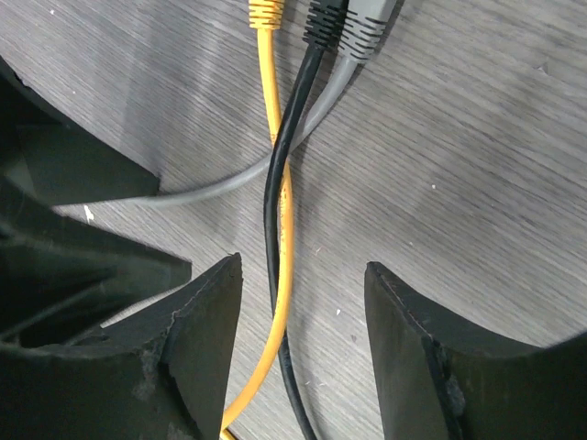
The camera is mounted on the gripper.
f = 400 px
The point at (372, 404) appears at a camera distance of 199 millimeters.
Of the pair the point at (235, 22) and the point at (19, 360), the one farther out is the point at (235, 22).
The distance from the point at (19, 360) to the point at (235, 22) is 166 millimeters.
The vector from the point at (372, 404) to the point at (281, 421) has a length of 72 millimeters.
